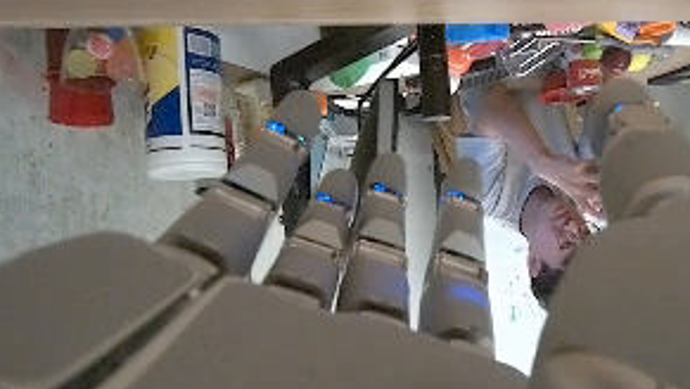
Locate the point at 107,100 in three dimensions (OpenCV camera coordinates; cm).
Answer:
(-31.7, -12.2, 85.0)

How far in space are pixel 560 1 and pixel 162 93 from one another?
0.565m

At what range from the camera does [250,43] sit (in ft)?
3.231

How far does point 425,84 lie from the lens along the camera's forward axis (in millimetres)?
600

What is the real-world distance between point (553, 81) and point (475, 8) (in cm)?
66.7

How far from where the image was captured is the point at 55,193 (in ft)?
2.957

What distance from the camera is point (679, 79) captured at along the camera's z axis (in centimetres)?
120.0

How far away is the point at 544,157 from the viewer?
1069 mm

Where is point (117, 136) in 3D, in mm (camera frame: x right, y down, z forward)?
(-397, -98, 1103)

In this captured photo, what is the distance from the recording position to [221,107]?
2.811 feet

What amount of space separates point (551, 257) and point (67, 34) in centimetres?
97.5

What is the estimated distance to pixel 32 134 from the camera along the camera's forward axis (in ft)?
2.791

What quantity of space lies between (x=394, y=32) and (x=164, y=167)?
397 mm

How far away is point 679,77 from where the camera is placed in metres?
1.200

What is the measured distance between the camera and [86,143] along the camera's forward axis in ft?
3.251

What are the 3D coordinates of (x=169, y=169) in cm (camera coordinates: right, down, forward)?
(-24.0, -3.3, 85.1)

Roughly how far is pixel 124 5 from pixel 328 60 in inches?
10.24
